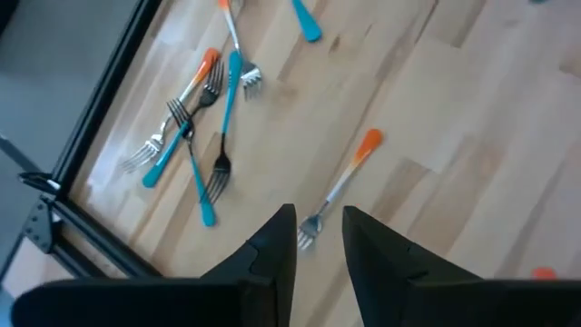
L/R offset from the gripper to the orange-handled utensil seen at (212,54): Left 11.9 centimeters
the orange-handled utensil seen at (212,54) depth (from camera): 39.5 centimeters
required vertical end effector shift to the orange-handled fork seen at (311,226), wrist frame: Down 12.6 centimeters
